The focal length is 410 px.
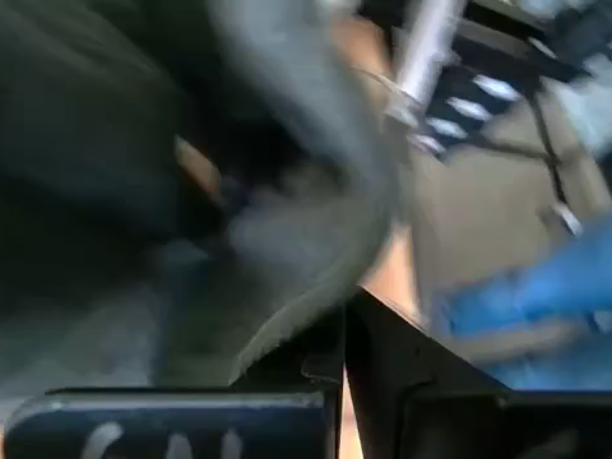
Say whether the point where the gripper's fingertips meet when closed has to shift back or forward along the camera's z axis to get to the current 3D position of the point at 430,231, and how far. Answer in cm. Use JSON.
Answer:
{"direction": "forward", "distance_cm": 135.2}

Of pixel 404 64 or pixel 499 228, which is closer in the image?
pixel 404 64

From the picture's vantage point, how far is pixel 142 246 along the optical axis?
0.194m

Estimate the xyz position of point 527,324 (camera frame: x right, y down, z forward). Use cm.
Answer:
(50.7, 21.8, 93.0)

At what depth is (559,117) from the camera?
80.85 inches

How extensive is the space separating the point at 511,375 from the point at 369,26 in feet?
2.693

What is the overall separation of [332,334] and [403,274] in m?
0.246

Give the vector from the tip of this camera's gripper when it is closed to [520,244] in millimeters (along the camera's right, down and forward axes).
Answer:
(849, 39, 1522)

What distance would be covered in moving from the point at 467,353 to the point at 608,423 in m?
1.424

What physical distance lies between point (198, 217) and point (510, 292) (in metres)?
0.904

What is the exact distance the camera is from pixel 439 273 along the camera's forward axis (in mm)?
1413

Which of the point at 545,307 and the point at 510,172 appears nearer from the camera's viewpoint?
the point at 545,307

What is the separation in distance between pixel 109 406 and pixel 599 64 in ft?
1.979

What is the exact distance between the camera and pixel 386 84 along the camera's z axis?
363 millimetres

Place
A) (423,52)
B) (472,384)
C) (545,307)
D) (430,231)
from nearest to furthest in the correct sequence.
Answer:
(472,384)
(423,52)
(545,307)
(430,231)

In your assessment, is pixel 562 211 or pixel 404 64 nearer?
pixel 404 64

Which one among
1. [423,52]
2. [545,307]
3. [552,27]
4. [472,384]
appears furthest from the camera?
[545,307]

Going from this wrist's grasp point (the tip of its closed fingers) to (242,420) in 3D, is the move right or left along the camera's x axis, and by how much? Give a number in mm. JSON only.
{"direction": "left", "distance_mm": 17}

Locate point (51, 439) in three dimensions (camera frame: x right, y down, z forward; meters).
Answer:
(-0.022, 0.018, 0.036)

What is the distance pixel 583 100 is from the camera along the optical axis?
1.972m

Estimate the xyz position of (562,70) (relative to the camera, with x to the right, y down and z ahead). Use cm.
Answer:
(30.5, -18.9, 48.2)

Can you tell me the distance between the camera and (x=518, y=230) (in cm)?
165.7

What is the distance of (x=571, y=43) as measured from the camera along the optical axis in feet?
1.501

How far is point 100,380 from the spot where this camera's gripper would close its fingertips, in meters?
0.119

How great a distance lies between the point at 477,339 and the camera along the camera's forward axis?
134.3 centimetres

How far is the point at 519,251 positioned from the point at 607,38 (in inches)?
51.85

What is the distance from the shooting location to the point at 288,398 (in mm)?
35
